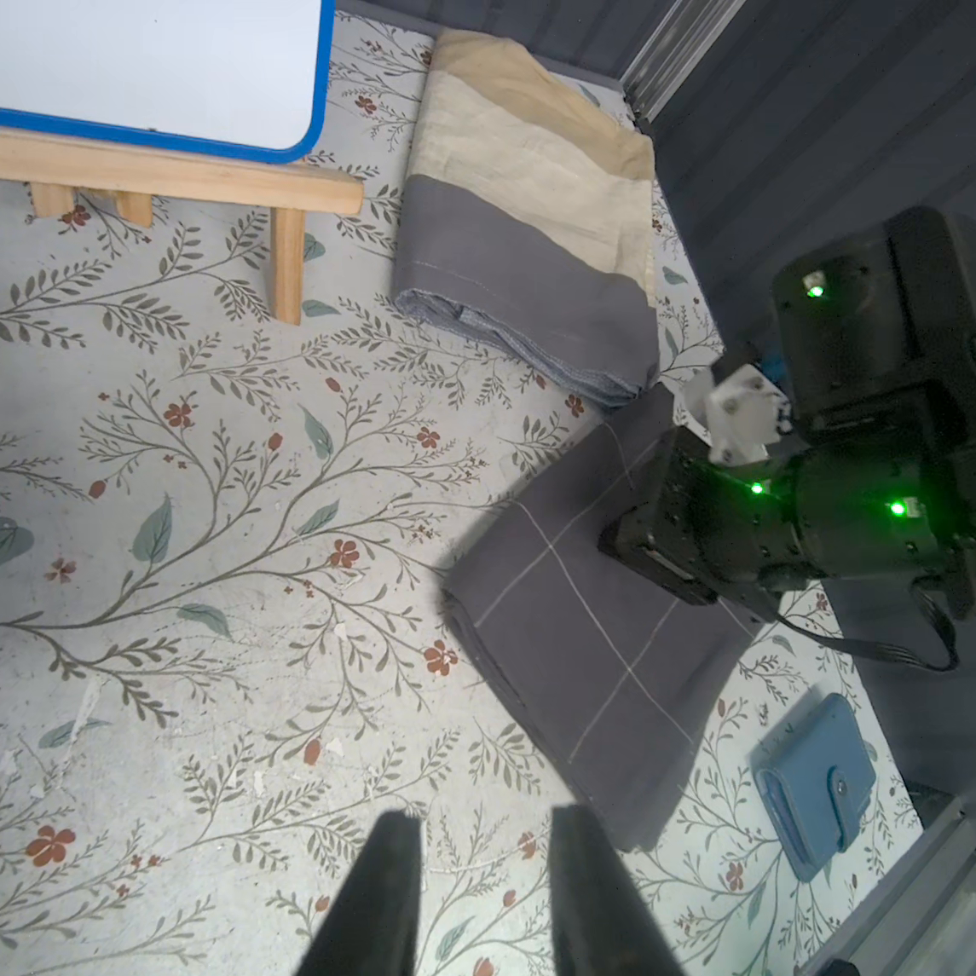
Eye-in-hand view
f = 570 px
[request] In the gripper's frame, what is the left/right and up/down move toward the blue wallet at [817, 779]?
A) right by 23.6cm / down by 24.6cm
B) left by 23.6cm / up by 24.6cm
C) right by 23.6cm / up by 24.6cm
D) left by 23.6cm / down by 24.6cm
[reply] A
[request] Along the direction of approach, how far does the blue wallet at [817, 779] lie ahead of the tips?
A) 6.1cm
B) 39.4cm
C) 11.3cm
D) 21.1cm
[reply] D
